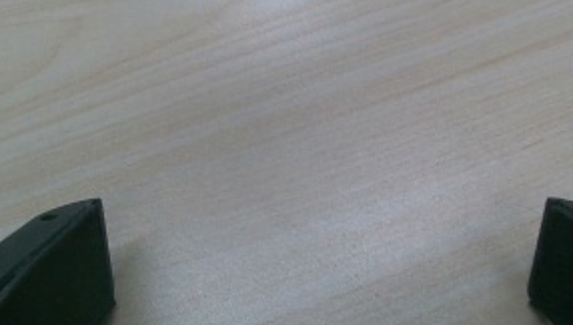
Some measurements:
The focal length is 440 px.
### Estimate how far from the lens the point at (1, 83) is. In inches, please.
5.6 in

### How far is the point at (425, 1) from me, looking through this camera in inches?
6.3 in

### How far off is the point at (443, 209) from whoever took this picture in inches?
4.7 in

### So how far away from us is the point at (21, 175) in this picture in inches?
4.9 in

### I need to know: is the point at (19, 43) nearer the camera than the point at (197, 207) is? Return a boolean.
false

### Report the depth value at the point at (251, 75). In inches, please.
5.6 in

